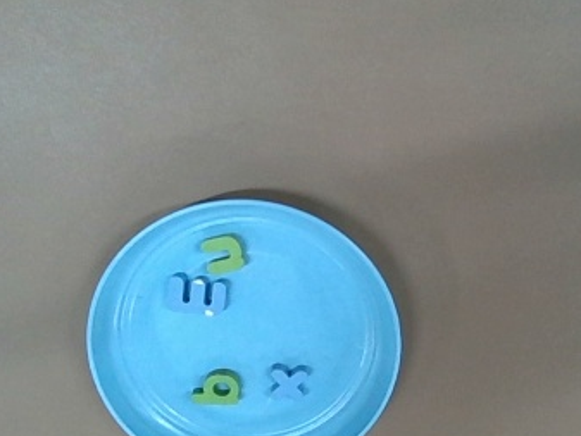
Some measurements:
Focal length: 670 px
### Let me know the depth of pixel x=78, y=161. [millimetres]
Around 435 millimetres.

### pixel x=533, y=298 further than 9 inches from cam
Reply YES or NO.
YES.

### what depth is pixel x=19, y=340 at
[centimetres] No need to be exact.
Around 47 centimetres.

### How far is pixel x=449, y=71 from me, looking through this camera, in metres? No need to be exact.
Around 0.41 metres.

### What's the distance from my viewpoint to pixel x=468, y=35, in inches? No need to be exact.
Around 16 inches.

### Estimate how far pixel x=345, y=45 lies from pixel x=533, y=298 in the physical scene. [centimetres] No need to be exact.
Around 21 centimetres.

